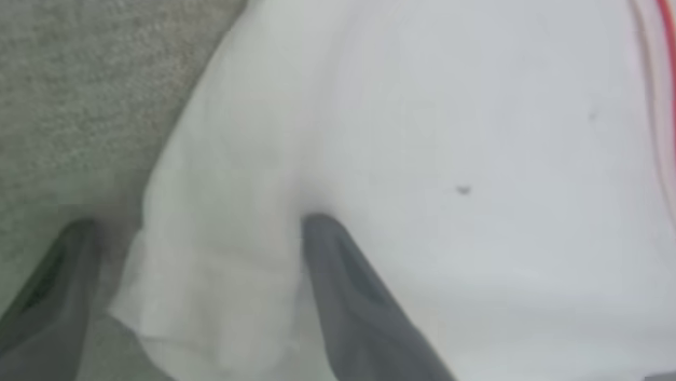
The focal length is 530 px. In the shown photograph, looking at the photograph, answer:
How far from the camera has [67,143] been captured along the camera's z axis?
7.2 cm

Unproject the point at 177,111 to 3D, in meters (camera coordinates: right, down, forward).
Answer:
(-0.026, -0.013, 0.083)

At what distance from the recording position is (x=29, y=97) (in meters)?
0.068

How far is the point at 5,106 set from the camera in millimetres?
67

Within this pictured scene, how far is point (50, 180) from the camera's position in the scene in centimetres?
7.2

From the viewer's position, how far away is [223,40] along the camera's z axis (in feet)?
0.280

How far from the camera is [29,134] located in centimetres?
6.9

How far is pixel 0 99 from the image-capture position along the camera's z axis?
6.6 cm

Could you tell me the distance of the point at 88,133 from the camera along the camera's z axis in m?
0.073

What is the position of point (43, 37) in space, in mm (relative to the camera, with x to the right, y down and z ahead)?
(-41, -22, 67)

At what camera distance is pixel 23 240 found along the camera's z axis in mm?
72
